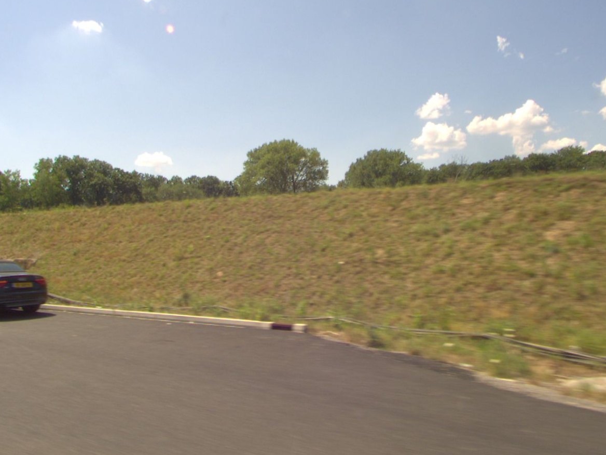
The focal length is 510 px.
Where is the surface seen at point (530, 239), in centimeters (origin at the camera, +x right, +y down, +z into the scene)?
(473, 25, 1098)

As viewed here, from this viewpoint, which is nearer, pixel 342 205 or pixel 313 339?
pixel 313 339

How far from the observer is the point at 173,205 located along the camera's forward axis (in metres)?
19.2

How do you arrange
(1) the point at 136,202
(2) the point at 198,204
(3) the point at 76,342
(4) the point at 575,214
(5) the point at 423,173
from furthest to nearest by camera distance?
(1) the point at 136,202 → (2) the point at 198,204 → (5) the point at 423,173 → (4) the point at 575,214 → (3) the point at 76,342

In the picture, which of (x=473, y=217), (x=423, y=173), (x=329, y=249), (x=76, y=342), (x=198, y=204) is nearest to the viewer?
(x=76, y=342)

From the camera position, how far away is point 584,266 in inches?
386

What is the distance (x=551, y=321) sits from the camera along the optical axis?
895cm

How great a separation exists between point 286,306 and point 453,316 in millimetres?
3896

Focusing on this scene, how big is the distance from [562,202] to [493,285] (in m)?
3.07

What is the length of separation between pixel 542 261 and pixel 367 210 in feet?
17.2

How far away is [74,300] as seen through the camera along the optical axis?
1438 cm

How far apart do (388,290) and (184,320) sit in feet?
15.3

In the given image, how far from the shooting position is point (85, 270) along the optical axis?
16.8 m

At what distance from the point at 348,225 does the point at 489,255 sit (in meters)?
4.14

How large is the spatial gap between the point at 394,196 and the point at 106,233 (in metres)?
11.0

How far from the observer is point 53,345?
8218 mm

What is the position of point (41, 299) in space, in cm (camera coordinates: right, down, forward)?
(-652, 172, 1223)

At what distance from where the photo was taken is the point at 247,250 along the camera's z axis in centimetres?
1460

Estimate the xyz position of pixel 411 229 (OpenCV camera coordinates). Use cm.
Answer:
(267, 5, 1290)

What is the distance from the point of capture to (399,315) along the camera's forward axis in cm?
1027

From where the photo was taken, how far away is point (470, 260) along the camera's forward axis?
11.0m

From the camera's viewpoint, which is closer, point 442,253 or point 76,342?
point 76,342

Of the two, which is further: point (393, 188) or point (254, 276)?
point (393, 188)
